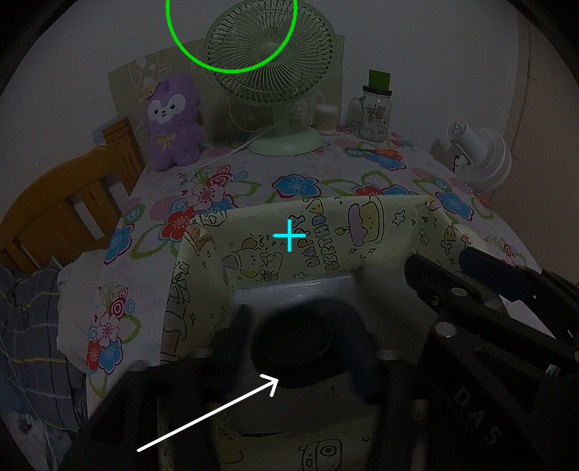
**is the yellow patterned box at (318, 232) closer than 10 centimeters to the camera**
No

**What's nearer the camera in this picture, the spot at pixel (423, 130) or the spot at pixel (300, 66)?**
The spot at pixel (300, 66)

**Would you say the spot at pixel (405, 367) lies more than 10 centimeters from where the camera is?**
No

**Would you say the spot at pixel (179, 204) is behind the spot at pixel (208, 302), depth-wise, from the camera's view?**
Yes

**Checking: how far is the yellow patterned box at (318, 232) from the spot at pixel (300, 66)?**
About 28.9 centimeters

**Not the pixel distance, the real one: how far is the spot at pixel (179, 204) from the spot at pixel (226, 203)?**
About 8.5 centimeters

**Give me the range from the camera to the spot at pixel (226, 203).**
About 31.4 centimeters

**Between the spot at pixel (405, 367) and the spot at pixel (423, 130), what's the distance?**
About 87.6 centimeters

